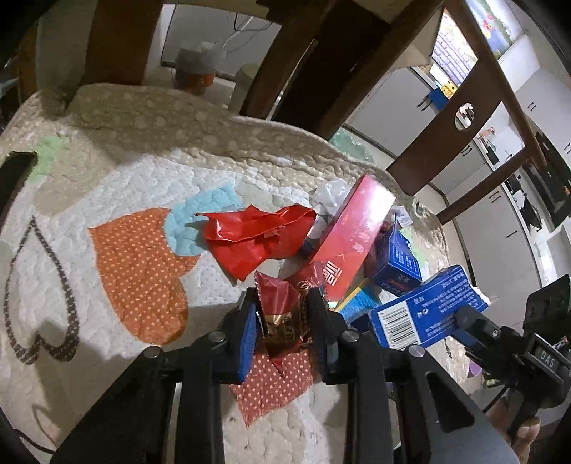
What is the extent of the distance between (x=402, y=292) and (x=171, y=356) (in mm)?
214

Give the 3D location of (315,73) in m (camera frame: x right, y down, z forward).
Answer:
(0.037, -0.194, 0.206)

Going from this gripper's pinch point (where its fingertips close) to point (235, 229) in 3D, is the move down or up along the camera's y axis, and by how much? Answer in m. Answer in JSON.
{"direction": "up", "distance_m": 0.042}

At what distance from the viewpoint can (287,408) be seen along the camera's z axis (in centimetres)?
13.9

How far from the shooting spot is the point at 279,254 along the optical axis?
19.6cm

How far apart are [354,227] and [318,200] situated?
3.58 inches

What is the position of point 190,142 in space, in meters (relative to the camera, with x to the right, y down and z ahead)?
(-0.108, -0.109, 0.221)

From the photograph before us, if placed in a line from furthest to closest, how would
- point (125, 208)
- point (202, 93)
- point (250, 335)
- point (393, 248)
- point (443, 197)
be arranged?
point (443, 197), point (202, 93), point (393, 248), point (125, 208), point (250, 335)

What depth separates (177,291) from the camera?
15.1 cm

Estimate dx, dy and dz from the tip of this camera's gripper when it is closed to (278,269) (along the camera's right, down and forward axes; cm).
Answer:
(-0.5, -0.6, 6.8)

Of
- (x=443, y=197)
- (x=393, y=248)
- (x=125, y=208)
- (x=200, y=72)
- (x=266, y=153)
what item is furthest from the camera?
(x=443, y=197)

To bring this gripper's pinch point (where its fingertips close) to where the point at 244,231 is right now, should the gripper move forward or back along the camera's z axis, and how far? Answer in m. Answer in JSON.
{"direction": "forward", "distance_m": 0.050}

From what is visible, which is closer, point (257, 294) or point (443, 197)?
point (257, 294)

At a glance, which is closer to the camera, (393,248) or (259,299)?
(259,299)

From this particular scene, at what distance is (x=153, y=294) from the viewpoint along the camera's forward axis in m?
0.142

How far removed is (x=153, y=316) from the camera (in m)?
0.135

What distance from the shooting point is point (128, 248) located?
0.148 meters

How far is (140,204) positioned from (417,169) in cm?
39.2

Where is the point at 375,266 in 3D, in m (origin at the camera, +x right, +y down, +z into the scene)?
(0.096, 0.031, 0.214)

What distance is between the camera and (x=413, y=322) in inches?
5.28

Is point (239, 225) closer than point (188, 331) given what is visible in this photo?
No

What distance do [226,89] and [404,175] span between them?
124.3 cm

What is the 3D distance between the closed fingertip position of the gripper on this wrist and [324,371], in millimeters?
66

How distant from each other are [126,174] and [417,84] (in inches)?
67.91

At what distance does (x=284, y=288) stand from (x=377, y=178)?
11.05 inches

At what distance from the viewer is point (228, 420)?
117mm

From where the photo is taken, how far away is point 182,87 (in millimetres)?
856
